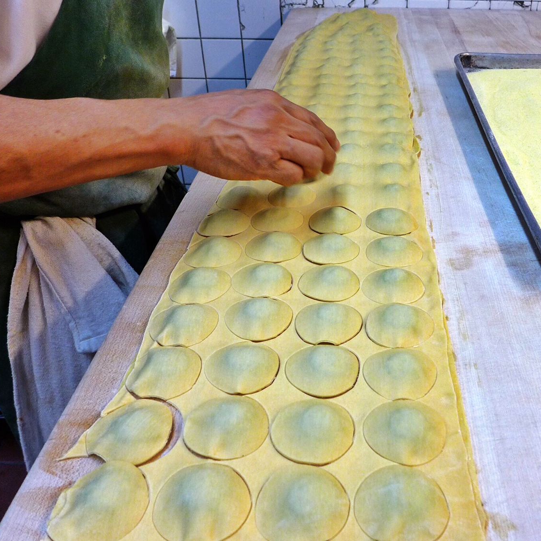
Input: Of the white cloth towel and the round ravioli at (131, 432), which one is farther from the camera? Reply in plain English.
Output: Out of the round ravioli at (131, 432) and the white cloth towel, the one further from the camera is the white cloth towel.
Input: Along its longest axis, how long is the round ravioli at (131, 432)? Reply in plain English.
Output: The longest side of the round ravioli at (131, 432) is approximately 3.0 inches.
